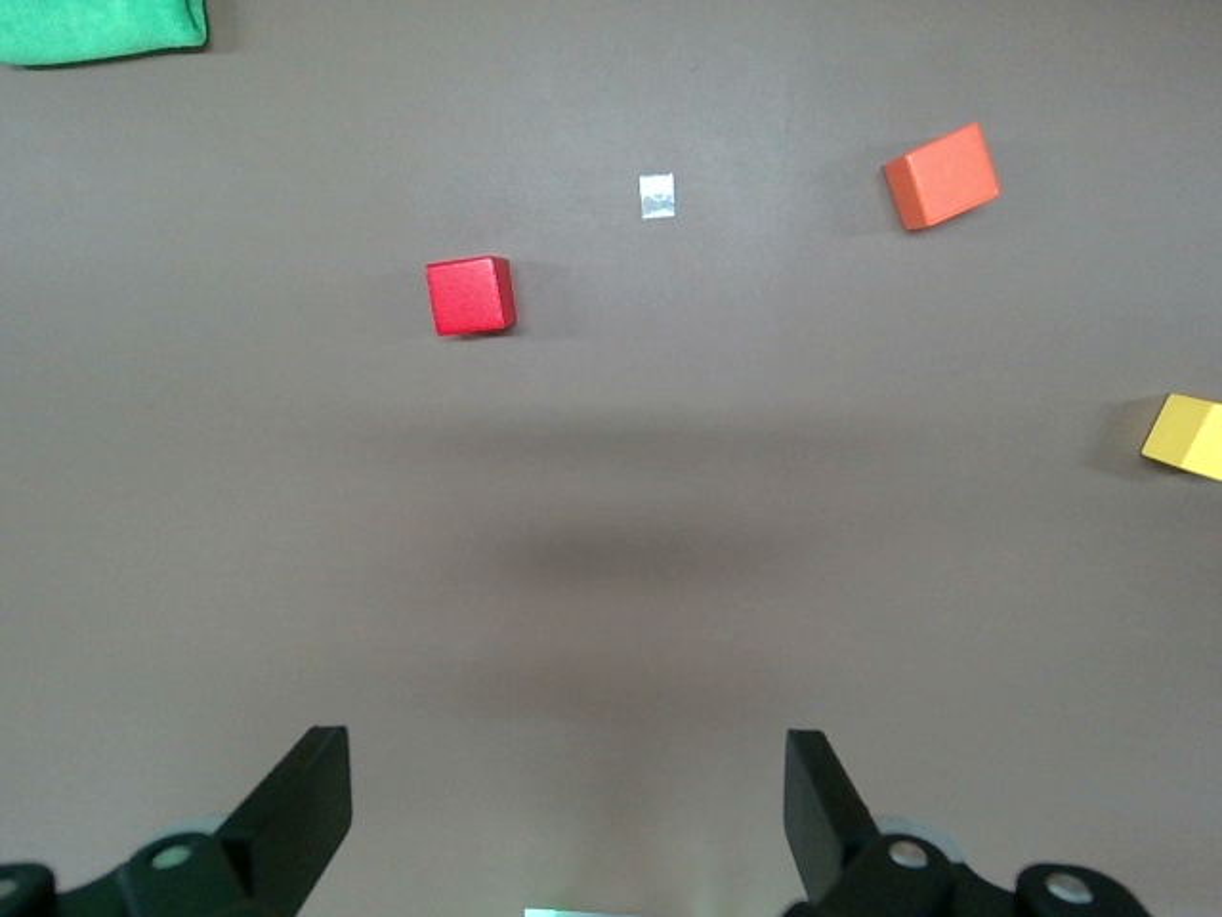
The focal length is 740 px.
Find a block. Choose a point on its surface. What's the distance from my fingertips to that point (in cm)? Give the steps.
Where the fingertips would meet: at (570, 746), depth ≈ 16.4 cm
Block: at (940, 180), depth ≈ 48.6 cm
Ahead = object depth - fingertip depth = 48.6 - 16.4 = 32.2 cm
Right of the fingertips ≈ 22.4 cm
Down from the fingertips ≈ -25.1 cm
Total distance = √(ahead² + right² + down²) = √(32.2² + 22.4² + (-25.1)²) = 46.6 cm
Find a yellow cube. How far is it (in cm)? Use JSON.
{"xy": [1186, 438], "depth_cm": 52.4}
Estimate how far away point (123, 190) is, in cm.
55.0
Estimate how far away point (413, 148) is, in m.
0.53
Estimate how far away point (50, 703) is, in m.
0.68
